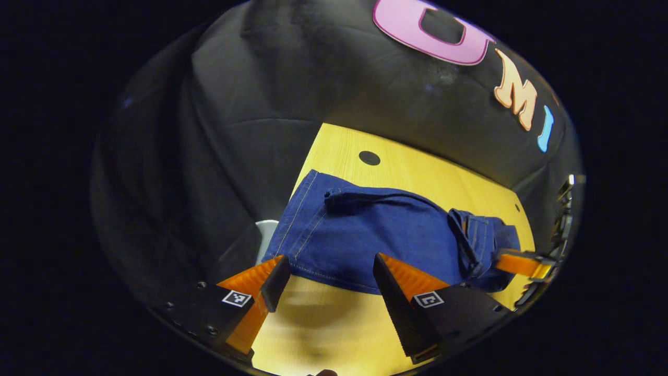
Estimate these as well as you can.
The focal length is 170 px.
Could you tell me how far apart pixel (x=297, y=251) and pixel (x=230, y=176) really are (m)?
0.446 m

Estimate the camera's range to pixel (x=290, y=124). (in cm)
42.6 cm

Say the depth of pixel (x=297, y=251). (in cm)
20.4 cm

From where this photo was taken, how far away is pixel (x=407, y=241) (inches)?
9.3 in

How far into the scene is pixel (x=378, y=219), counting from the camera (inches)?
9.8 in

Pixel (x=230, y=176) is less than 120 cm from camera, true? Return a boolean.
true

